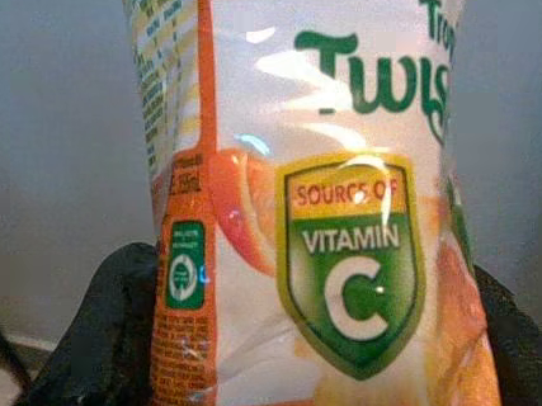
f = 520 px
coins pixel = not in the image
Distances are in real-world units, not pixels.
pixel x=105, y=319–pixel x=439, y=226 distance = 45 mm
depth reading for the orange label located at x=330, y=260 = 60 mm
